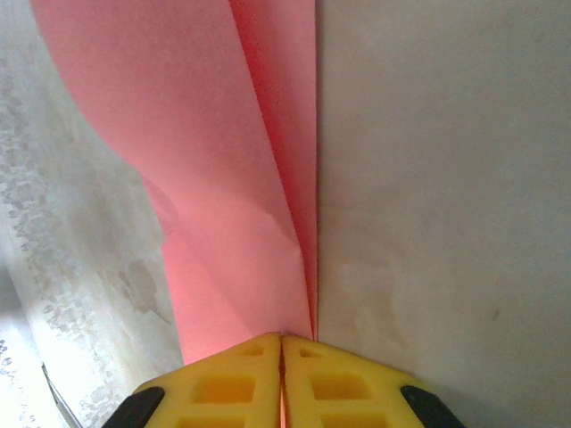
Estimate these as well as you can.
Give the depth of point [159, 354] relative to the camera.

Roughly 16.7 cm from the viewpoint.

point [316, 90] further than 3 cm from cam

yes

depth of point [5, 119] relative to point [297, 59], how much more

It's 17.9 cm farther away.

